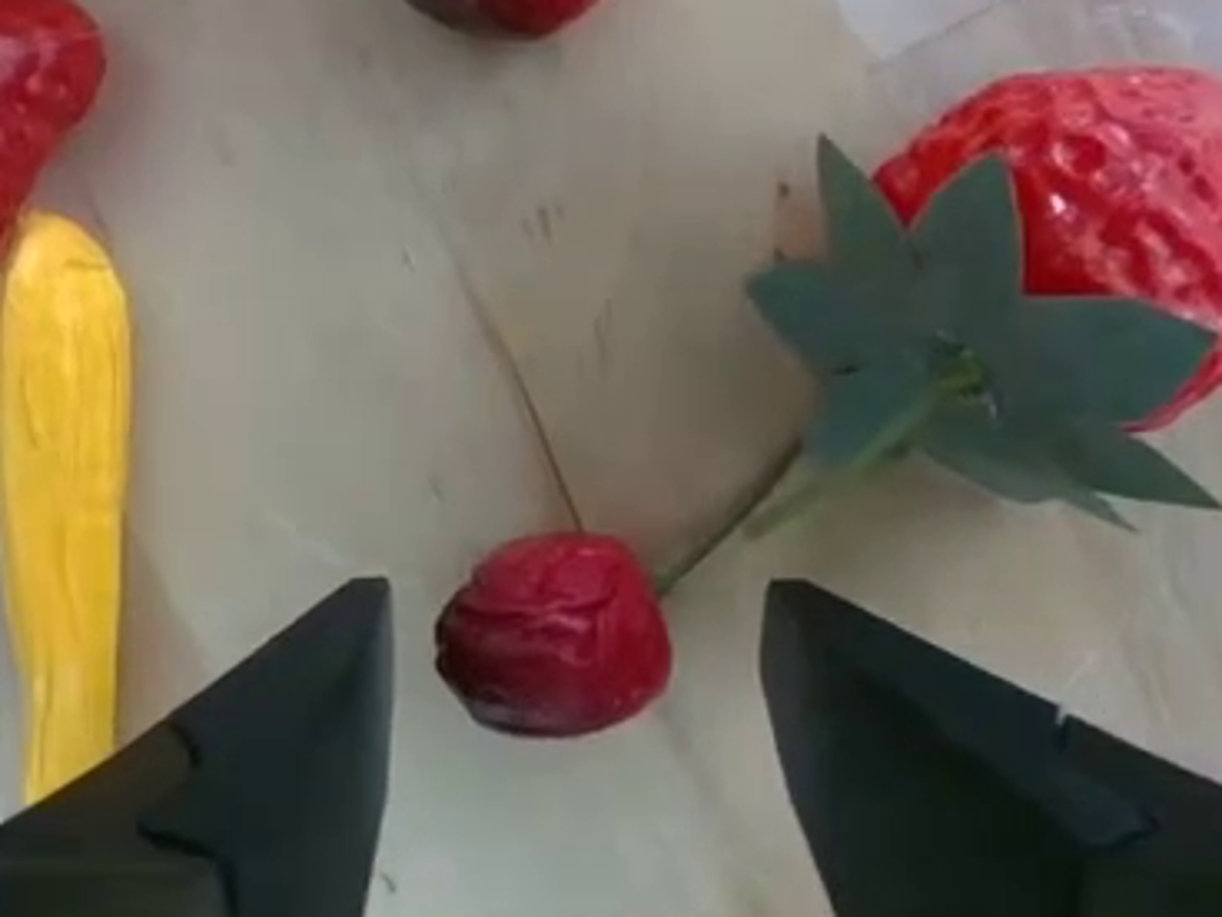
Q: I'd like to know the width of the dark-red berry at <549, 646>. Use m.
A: 0.022 m
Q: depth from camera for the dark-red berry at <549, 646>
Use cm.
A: 9.8 cm
